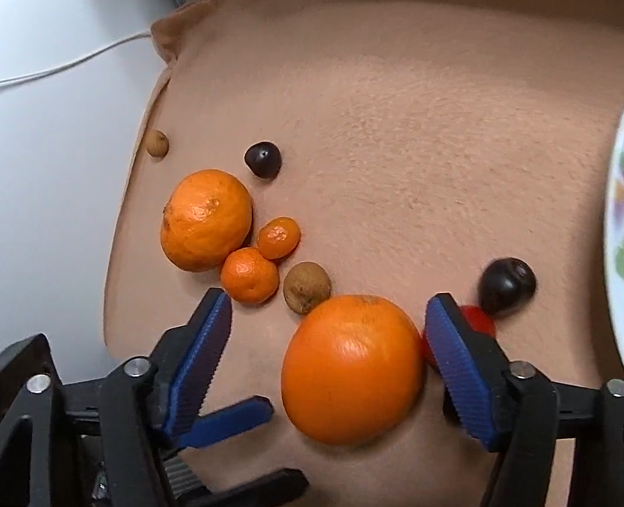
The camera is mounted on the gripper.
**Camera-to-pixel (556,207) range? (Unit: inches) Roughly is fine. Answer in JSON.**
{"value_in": 5}

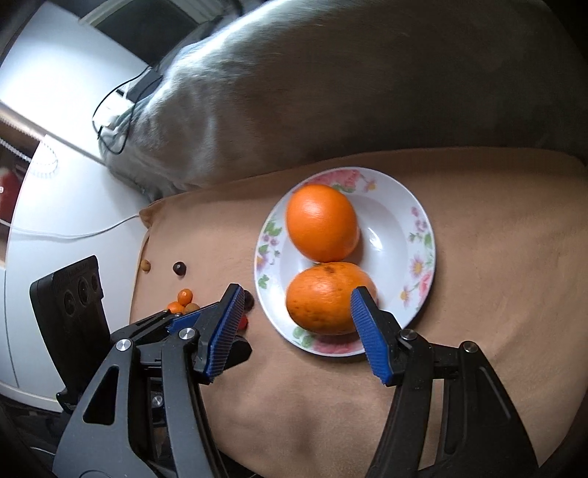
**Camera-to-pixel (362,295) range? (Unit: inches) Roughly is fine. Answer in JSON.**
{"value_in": 4}

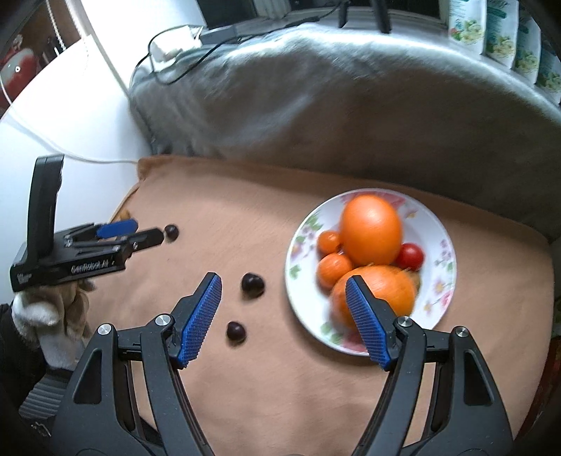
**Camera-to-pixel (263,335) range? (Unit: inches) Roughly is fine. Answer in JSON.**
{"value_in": 8}

